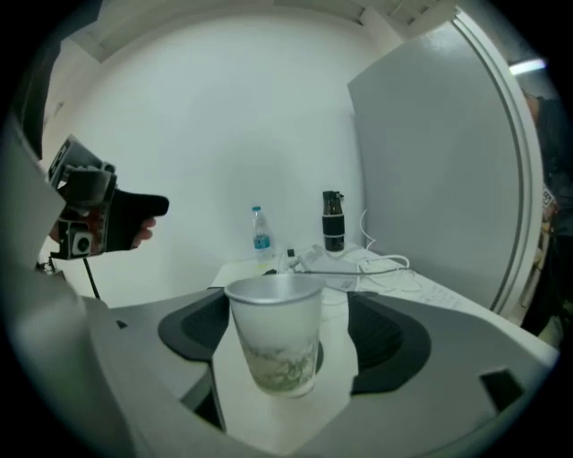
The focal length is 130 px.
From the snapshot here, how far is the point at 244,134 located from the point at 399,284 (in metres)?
0.726

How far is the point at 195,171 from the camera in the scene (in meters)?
0.473

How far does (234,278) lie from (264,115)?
25.87 inches

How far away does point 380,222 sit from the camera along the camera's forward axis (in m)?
0.441

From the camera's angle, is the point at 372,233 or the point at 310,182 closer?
the point at 372,233

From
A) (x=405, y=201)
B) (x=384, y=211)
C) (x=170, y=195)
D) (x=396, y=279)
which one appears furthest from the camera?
(x=170, y=195)

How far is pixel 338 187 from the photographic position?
22.50 inches

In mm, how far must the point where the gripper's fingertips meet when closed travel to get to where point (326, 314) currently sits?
209

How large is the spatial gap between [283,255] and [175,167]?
60.8 cm

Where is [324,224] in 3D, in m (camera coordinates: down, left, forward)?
(-0.012, -0.161, 0.555)

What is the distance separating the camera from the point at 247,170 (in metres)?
0.506

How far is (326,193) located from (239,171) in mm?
359

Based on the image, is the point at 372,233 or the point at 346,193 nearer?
the point at 372,233

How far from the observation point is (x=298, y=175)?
53.8 centimetres

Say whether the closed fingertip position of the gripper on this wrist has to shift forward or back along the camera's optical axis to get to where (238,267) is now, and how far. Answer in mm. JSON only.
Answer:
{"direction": "forward", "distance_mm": 403}

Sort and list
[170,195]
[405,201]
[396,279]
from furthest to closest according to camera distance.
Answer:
[170,195], [405,201], [396,279]

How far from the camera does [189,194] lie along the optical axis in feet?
1.588

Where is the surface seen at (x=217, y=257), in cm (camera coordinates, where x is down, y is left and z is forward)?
(13.3, 30.1, 54.4)

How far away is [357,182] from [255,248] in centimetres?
54.9

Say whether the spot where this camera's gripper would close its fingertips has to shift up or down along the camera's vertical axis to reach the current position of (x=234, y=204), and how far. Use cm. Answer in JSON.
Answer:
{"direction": "up", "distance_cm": 14.4}

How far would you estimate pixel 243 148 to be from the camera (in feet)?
1.601

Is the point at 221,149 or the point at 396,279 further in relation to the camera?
the point at 221,149

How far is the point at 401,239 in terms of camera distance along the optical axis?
368mm

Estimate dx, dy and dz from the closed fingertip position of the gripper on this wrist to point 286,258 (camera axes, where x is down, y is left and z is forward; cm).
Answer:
(8.0, -0.6, 44.0)

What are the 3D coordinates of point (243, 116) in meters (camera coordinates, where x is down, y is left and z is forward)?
(-0.466, 0.182, 0.463)

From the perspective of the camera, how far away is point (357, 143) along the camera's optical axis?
55.0cm

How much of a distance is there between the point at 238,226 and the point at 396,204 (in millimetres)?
586
